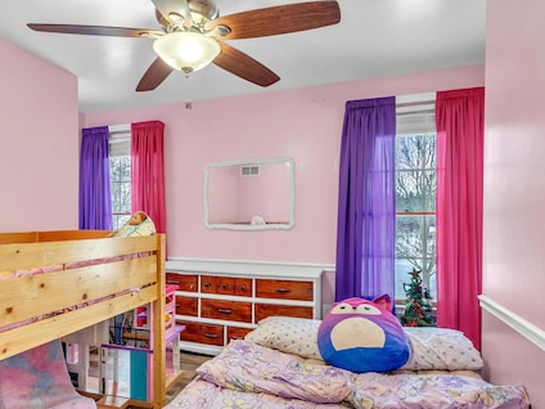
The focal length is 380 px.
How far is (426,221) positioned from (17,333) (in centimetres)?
317

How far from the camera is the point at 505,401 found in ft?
5.41

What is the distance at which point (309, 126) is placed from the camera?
370cm

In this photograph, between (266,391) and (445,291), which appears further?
(445,291)

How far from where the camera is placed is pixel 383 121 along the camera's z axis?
3.47 m

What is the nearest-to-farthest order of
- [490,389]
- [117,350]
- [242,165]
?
[490,389] → [117,350] → [242,165]

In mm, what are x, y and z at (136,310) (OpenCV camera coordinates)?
(-1003, 782, 2642)

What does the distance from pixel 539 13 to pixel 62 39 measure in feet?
8.60

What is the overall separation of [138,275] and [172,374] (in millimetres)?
1032

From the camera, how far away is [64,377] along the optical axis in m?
2.24

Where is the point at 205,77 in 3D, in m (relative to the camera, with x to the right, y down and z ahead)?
(-0.61, -1.11, 3.36)

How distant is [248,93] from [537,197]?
275cm

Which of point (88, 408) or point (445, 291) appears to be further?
point (445, 291)

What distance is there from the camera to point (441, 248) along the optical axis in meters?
3.28

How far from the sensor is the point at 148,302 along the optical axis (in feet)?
7.53

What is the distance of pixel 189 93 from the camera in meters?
3.74

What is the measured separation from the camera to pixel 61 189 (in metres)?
2.97

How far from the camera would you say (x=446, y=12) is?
8.29 feet

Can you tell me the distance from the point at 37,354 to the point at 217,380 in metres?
1.31

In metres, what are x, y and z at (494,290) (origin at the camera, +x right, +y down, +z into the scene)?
(1.12, 0.45, 2.10)

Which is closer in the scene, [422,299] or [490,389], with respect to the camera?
[490,389]

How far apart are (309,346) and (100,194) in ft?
9.99

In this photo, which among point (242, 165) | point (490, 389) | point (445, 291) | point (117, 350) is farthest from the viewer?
point (242, 165)
